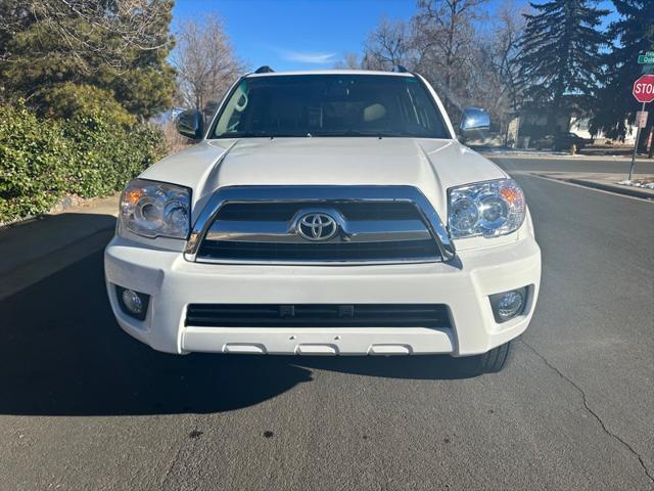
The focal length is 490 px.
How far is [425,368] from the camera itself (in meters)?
3.12

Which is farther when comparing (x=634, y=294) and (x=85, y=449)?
(x=634, y=294)

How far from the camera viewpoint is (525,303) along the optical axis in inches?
96.6

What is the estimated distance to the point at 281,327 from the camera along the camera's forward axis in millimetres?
2279

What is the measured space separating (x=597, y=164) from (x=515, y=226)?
97.8ft

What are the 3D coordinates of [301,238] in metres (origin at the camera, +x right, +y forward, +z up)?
(-0.12, 2.28, 0.03)

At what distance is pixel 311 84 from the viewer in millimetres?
4133

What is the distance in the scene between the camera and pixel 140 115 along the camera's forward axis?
16.8 m

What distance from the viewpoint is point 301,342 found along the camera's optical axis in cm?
225

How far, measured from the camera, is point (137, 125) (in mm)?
14609

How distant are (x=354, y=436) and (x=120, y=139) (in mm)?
9834

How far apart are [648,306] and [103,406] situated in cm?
430

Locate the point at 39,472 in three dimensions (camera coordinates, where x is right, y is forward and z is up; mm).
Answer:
(-1288, 2191, -1013)

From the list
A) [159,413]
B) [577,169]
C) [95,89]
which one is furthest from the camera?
[577,169]

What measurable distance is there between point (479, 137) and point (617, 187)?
458 inches

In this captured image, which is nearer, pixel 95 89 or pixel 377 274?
pixel 377 274

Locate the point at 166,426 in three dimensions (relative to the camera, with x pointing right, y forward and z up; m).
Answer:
(-0.83, 2.53, -0.93)

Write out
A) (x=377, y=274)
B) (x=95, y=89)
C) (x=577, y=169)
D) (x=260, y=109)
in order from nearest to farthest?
(x=377, y=274) < (x=260, y=109) < (x=95, y=89) < (x=577, y=169)

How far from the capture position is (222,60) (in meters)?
28.0

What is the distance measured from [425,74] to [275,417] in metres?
39.8

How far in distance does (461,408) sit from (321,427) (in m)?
0.79

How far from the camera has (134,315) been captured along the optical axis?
8.07 ft

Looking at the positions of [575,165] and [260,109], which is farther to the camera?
[575,165]
